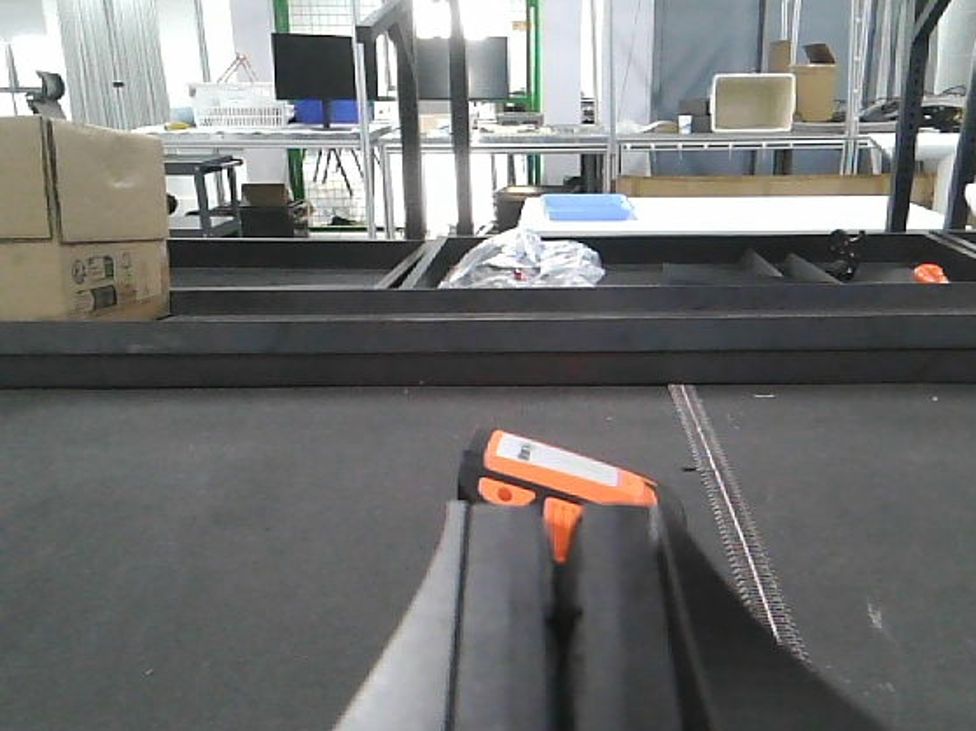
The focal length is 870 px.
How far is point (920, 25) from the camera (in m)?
1.852
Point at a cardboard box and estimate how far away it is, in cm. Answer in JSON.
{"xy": [83, 207], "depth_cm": 100.6}
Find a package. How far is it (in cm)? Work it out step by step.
Position in the image: (511, 259)
Edge pixels: (464, 257), (599, 257)
Apparent size = 599 − 464 = 135 px
Physical size ≈ 27.3 cm
Distance from the camera = focal length × physical size / apparent size = 870 × 27.3 / 135 = 175.9 cm
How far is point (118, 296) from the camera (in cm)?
110.3
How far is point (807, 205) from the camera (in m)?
2.473
